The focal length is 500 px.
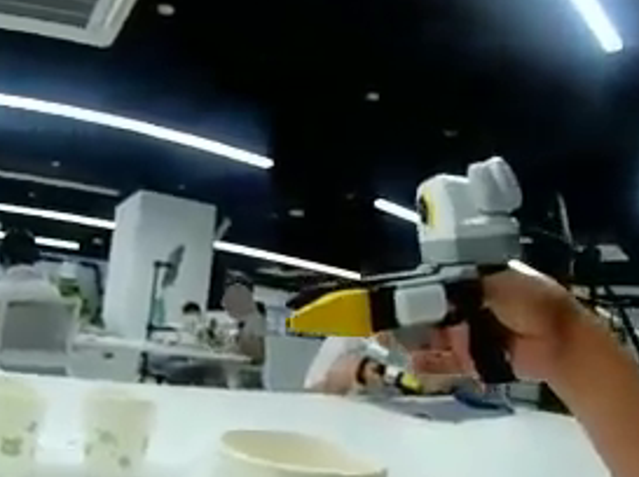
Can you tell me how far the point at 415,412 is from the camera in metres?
1.174

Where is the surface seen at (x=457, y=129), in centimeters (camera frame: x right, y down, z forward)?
(113.3, -86.4, 378.3)

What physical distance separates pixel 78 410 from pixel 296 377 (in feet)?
4.215

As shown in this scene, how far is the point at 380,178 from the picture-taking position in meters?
4.890

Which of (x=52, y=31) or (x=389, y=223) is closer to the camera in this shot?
(x=52, y=31)

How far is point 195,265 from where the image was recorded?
5319 millimetres

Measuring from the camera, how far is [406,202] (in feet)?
17.826

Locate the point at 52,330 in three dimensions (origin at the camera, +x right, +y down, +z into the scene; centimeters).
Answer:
(-131.3, 44.5, 217.2)

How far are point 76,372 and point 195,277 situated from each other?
9.662 feet

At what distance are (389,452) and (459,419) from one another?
53.2 cm

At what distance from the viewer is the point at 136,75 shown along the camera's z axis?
3231mm

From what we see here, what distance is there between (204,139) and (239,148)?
33.8cm

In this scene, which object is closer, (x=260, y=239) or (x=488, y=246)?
(x=488, y=246)

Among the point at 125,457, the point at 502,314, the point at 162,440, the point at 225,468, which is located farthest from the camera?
the point at 162,440

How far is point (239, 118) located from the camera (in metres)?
3.893

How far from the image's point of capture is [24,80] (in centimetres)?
313.7

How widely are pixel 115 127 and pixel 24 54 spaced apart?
4.391 ft

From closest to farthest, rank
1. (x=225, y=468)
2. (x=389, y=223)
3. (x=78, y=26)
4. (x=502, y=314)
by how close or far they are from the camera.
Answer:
(x=225, y=468) → (x=502, y=314) → (x=78, y=26) → (x=389, y=223)

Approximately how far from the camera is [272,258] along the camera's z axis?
18.256 ft

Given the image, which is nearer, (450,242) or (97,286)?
(450,242)

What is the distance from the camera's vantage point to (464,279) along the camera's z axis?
0.321 metres

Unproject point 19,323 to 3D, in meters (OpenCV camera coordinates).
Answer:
(-1.414, 0.386, 2.026)

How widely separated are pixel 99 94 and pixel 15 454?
3721 millimetres
